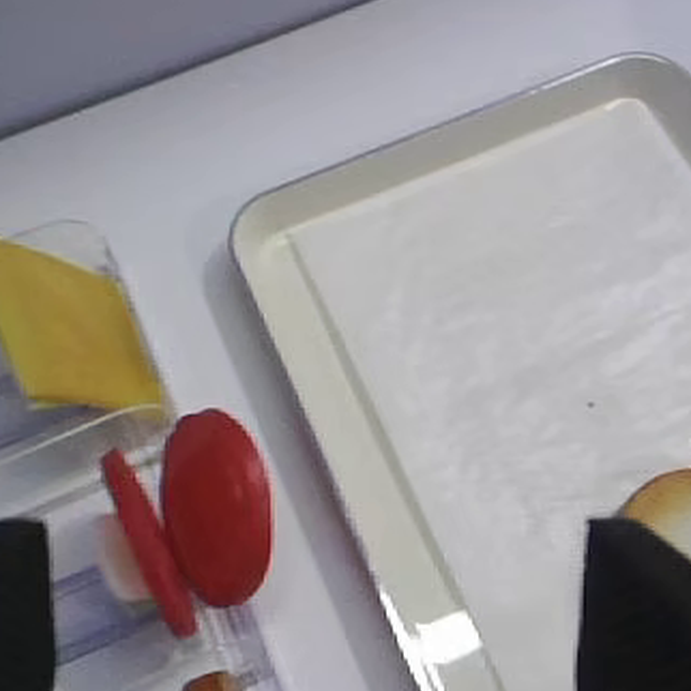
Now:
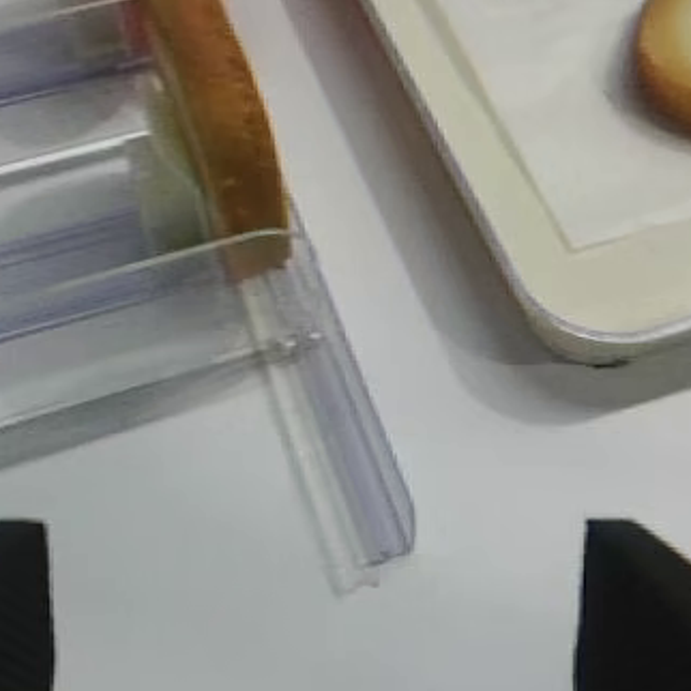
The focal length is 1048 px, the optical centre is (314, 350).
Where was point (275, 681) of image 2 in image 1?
out of view
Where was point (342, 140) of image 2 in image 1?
[363, 689]
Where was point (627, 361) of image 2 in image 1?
out of view
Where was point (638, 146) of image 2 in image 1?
hidden
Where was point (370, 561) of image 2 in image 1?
out of view
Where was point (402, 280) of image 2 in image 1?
out of view
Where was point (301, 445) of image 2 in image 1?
out of view
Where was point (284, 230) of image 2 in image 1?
out of view
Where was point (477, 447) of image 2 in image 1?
out of view
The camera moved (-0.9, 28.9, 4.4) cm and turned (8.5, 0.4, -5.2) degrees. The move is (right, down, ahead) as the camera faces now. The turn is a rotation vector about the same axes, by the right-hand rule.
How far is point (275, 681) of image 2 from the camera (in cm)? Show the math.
In image 1: out of view, so can't triangulate
Estimated depth ≈ 27.5 cm
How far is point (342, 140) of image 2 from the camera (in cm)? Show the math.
In image 1: (363, 689)
Lens distortion: small
Without the rotation = (363, 689) rotated by (-8.5, -0.4, 5.2) degrees = (318, 873)
Parallax in y = 873 - 140 = 733 px
Pixels from centre = 873 - 350 = 523 px
Depth = (focal length * move down - pixels from centre * move ahead) / parallax = (1048 * 28.9 - 523 * 4.4) / 733 = (30287.2 - 2301.2) / 733 = 27986 / 733 = 38.2 cm
